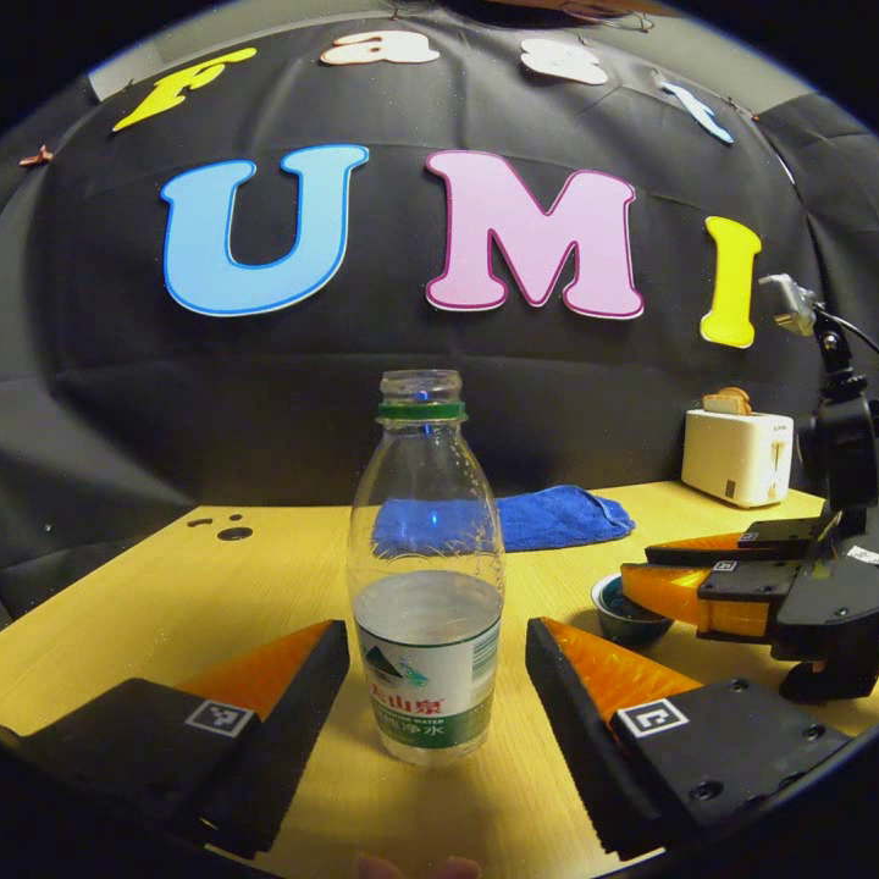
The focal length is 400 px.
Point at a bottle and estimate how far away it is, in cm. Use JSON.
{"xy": [424, 541], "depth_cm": 12.8}
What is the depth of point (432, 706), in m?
0.129
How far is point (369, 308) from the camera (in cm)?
53.1
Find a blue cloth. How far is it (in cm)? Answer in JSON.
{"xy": [559, 517], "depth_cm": 52.3}
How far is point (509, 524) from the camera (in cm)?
51.9
